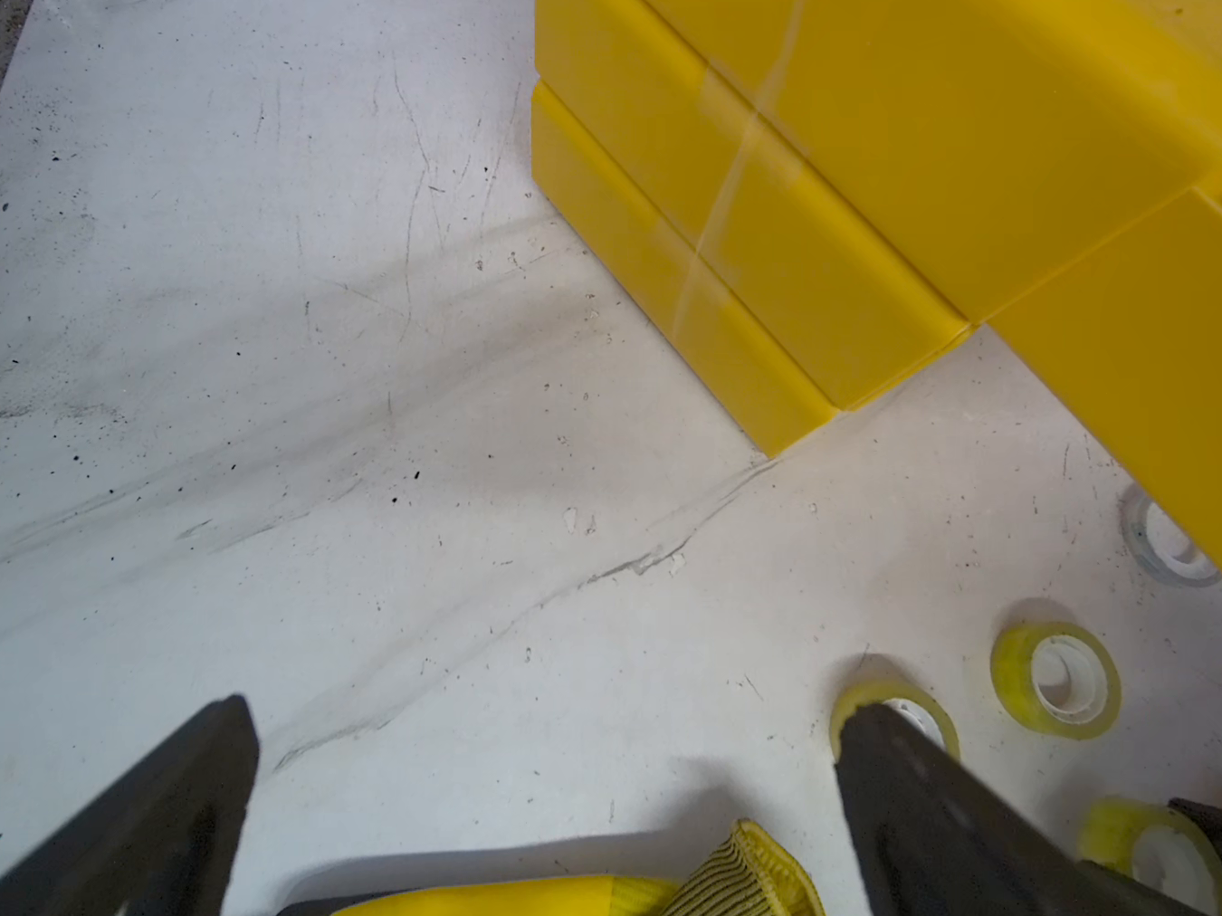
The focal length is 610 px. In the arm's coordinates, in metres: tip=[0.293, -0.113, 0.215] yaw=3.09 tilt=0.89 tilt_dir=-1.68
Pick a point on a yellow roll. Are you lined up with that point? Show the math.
Yellow roll: pixel (1054, 677)
Where the gripper would land, going straight down: (527, 699)
Offset right in the image ≈ 0.250 m
Offset up in the image ≈ 0.008 m
Image right, in the arm's axes = (cos(yaw), sin(yaw)) = (cos(3.09), sin(3.09)) = (-0.999, 0.052)
Image up, in the arm's axes = (-sin(yaw), cos(yaw)) = (-0.052, -0.999)
Move = offset right · image right + offset up · image up = 0.250 · (-0.999, 0.052) + 0.008 · (-0.052, -0.999) = (-0.250, 0.005) m
New position = tip + move = (0.293, -0.113) + (-0.250, 0.005) = (0.043, -0.108) m
Distance to move = √((-0.250)² + 0.005²) = 0.250 m
Lined up (within 0.02 m)? 0.250 ≥ 0.02, so no
